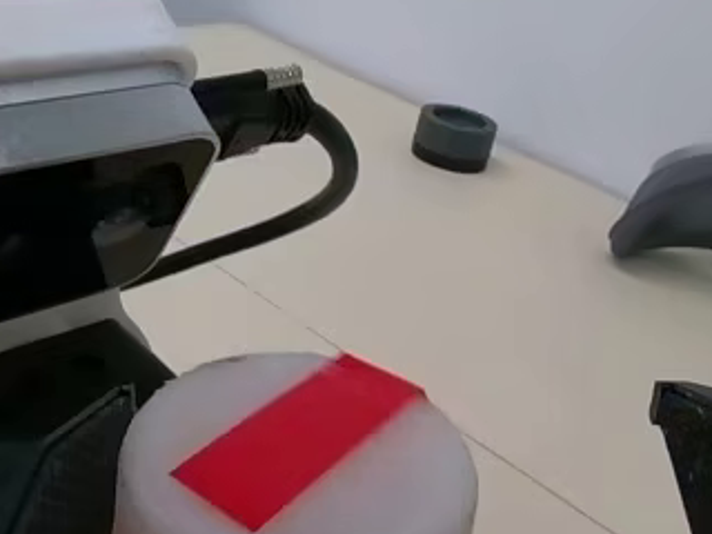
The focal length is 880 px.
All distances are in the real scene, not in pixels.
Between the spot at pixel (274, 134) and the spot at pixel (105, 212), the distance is 45 millimetres.
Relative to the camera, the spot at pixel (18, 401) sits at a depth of 144 millimetres.
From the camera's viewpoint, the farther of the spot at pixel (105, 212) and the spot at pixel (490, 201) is the spot at pixel (490, 201).
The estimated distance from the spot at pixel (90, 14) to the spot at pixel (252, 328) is 327 millimetres.
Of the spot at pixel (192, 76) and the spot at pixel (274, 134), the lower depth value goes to the spot at pixel (192, 76).
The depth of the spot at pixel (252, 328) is 443 millimetres.
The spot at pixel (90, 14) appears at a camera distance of 123 millimetres.
